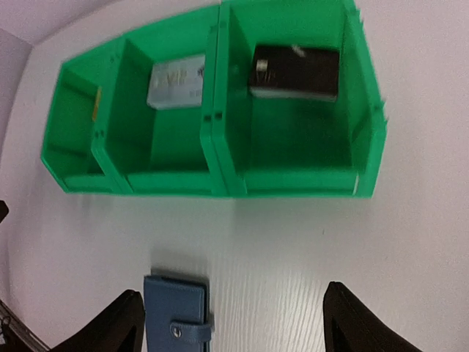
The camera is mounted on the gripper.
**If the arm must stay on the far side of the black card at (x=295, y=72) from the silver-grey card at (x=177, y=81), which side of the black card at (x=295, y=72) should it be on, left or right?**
right

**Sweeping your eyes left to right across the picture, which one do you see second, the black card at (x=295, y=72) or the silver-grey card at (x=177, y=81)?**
the black card

